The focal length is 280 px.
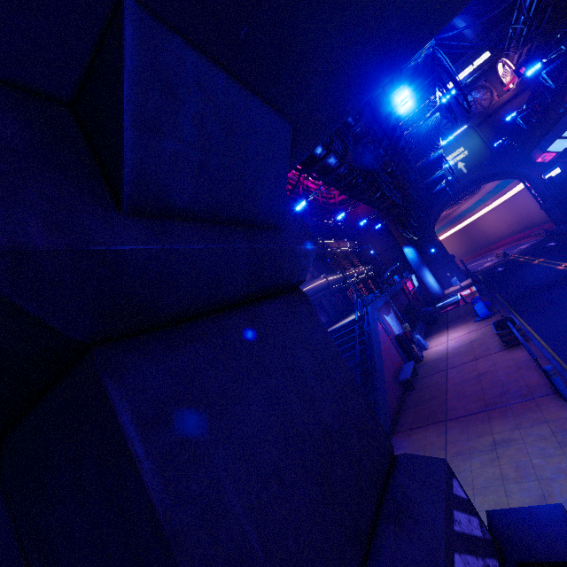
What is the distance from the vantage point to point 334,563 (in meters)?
1.61

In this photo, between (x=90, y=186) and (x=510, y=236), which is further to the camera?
(x=510, y=236)

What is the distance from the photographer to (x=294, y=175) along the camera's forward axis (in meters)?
31.1

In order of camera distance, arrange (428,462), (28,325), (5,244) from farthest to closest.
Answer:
(428,462)
(28,325)
(5,244)

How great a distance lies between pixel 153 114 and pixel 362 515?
282 centimetres

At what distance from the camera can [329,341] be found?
113 inches

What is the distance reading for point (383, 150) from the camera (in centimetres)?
1456

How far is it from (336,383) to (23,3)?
2922mm

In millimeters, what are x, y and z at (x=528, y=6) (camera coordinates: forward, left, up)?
(28359, -24504, 27695)

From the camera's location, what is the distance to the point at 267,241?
2451 mm

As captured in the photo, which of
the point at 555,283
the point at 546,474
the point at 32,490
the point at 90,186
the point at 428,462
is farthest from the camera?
the point at 555,283

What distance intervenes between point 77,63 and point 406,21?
7.67 feet

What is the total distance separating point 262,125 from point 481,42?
5697cm

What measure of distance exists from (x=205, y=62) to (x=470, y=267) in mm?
64325

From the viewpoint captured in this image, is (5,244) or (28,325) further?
(28,325)

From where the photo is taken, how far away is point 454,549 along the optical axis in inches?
84.7

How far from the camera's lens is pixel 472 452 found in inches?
326

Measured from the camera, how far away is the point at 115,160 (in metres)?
1.42

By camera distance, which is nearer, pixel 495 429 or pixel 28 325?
pixel 28 325

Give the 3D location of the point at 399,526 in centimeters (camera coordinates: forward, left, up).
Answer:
(209, -85, -179)

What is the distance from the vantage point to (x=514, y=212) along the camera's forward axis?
4975cm

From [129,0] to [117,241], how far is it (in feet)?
3.57

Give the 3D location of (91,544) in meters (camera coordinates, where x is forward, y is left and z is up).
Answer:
(1.48, 1.00, -1.36)
